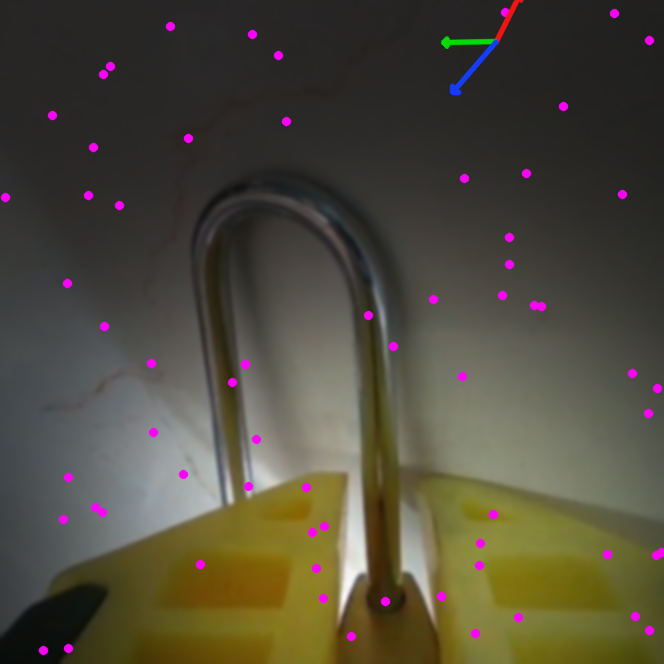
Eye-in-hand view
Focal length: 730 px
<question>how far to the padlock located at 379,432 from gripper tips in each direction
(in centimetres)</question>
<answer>Left 0.1 centimetres, then up 1.6 centimetres, then back 0.4 centimetres.</answer>
